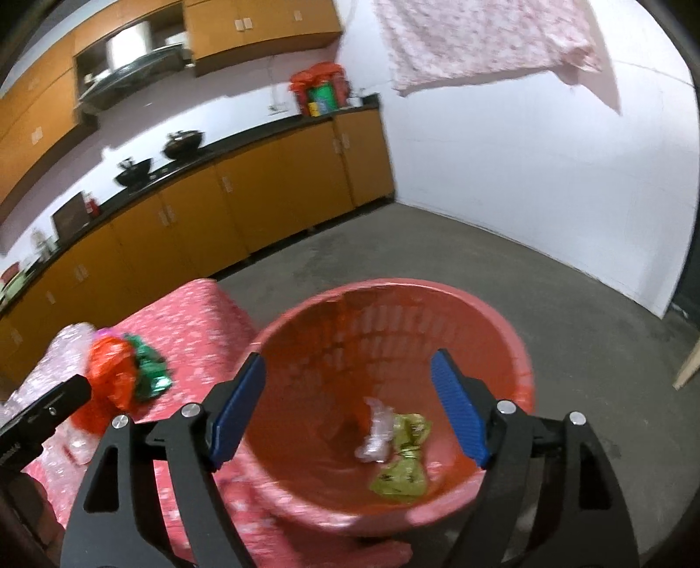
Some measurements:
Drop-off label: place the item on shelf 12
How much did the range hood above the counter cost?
The photo can't show what the range hood cost, so I can't tell.
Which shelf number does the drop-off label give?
Shelf 12
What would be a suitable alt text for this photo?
A gripper with blue pads reaches toward a large red plastic tub in a kitchen.
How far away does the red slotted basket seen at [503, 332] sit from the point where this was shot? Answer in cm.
21.7
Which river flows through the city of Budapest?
The Danube
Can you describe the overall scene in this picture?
A gripper is held in front of a big red container with a couple of small crumpled items inside, next to a surface covered in patterned red fabric. Behind it, brown cabinets with a dark countertop run along a white wall, and the floor is plain grey. A pale floral cloth hangs on the wall at the upper right.
